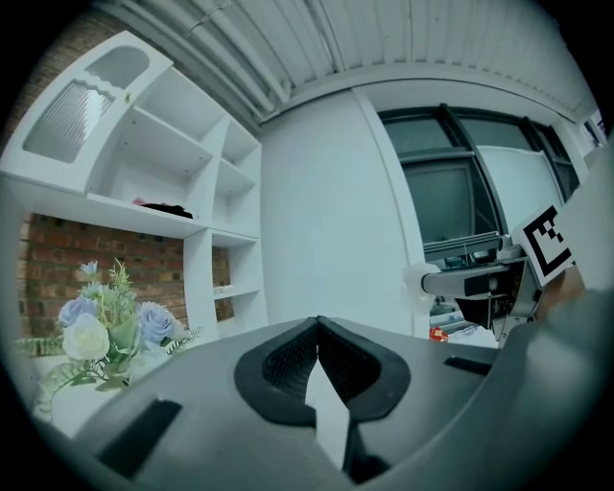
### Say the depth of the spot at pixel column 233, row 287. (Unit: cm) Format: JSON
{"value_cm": 64.7}

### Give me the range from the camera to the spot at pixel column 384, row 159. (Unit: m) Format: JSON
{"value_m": 0.817}

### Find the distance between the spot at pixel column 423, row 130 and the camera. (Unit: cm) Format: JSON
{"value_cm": 104.4}

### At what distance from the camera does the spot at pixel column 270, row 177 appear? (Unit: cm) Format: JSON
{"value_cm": 113.0}

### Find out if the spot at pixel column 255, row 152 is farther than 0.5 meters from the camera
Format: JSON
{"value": true}

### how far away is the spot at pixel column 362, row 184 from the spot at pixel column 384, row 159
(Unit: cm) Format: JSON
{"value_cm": 24.3}

